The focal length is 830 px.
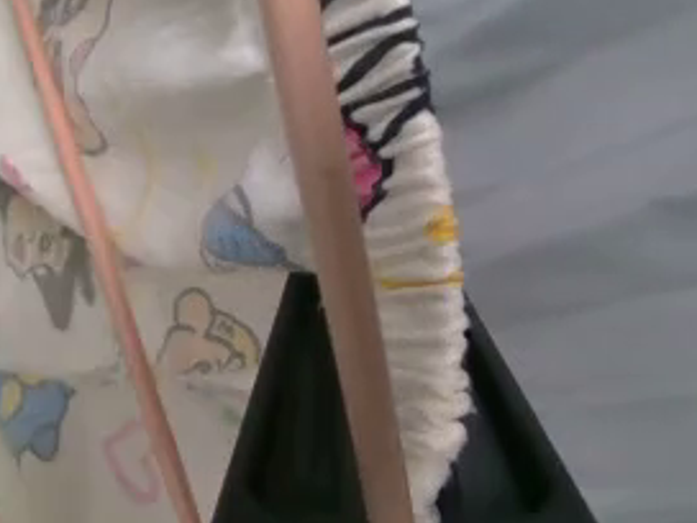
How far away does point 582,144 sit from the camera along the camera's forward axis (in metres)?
1.357

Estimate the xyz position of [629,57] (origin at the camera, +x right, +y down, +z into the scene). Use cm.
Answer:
(42.3, -31.0, 129.2)

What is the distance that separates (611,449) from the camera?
132.4cm

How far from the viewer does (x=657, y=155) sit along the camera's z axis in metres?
1.254

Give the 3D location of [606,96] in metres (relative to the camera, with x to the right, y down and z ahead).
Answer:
(0.398, -0.258, 1.324)

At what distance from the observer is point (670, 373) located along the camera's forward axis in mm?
1247

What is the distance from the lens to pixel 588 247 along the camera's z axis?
4.345 feet

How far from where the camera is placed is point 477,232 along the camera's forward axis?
1490 mm

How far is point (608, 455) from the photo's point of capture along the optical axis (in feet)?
4.355

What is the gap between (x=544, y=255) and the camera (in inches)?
54.19

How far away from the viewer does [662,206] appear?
123.7 centimetres

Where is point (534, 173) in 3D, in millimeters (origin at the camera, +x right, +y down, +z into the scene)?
(310, -150, 1427)
